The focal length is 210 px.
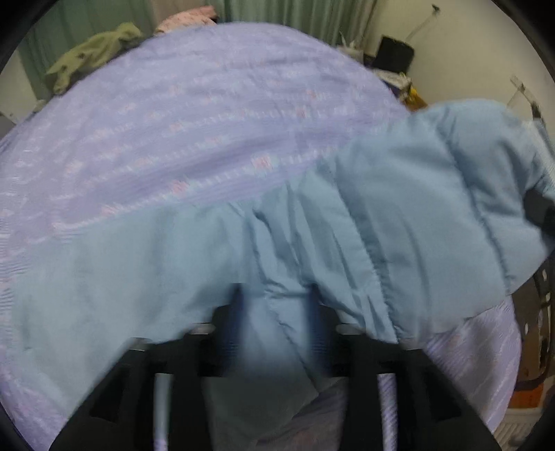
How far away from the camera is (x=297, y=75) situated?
31.6 cm

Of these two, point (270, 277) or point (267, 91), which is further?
point (267, 91)

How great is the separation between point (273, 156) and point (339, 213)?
0.393 ft

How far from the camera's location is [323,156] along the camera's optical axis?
0.220 m

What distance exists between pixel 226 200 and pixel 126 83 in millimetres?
429

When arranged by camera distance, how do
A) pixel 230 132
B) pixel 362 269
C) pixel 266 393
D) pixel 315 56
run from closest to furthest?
pixel 266 393
pixel 362 269
pixel 230 132
pixel 315 56

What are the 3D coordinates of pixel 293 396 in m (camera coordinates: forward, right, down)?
(0.092, 0.010, 0.087)

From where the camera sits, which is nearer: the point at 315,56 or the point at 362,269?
the point at 362,269

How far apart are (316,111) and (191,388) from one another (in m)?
0.321

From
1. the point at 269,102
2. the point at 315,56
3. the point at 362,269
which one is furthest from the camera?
the point at 315,56

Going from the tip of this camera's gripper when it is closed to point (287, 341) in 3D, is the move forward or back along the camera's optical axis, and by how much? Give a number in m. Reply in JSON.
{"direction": "back", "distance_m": 0.023}

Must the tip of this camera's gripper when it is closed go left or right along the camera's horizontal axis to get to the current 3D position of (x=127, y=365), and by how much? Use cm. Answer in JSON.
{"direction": "left", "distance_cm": 5.0}

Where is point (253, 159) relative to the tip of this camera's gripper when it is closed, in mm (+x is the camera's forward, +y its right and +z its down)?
(78, -22, -113)

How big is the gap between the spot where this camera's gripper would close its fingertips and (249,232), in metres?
0.041

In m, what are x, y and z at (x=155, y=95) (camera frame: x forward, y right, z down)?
(0.254, -0.195, -0.231)

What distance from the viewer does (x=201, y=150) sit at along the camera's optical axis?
20.9 centimetres

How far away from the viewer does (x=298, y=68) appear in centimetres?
33.5

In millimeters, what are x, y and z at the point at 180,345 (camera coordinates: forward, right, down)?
(63, -33, 39)

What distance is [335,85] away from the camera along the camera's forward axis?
0.318 meters

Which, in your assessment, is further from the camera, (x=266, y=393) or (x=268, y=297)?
(x=268, y=297)

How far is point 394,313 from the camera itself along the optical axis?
10.4 centimetres

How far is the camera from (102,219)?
0.546 feet

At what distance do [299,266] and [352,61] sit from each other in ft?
2.046

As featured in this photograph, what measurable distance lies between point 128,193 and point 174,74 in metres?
0.297

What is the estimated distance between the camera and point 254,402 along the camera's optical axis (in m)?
0.086

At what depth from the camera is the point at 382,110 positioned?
11.92 inches

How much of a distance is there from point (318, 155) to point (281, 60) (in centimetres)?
31.8
